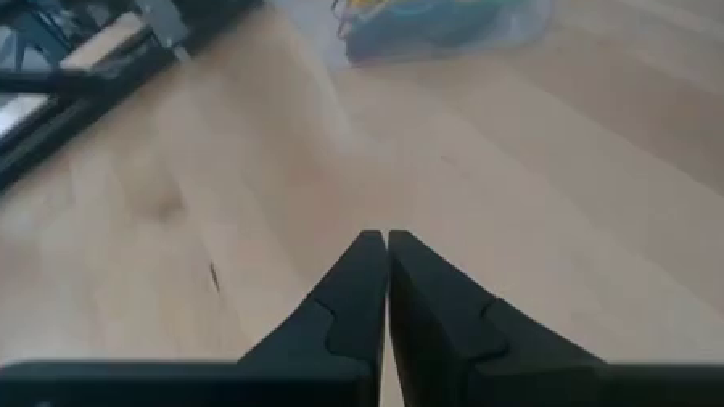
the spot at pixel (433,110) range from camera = 35.1 cm
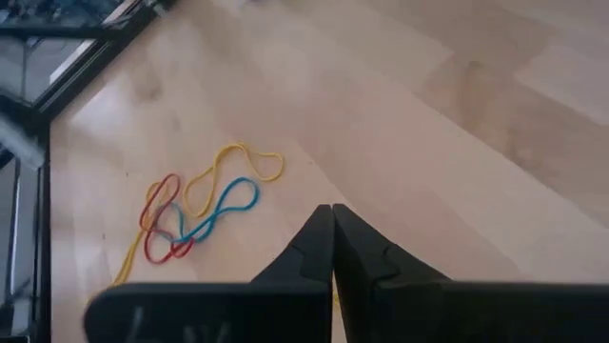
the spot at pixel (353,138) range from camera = 24.9 cm
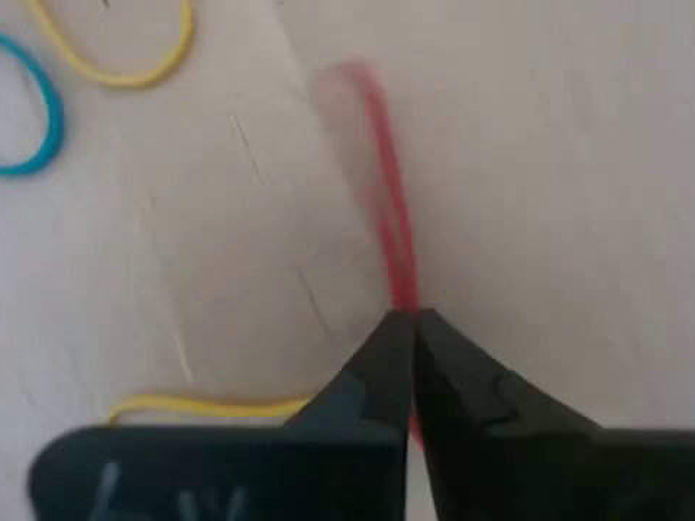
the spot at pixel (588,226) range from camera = 9.3 cm
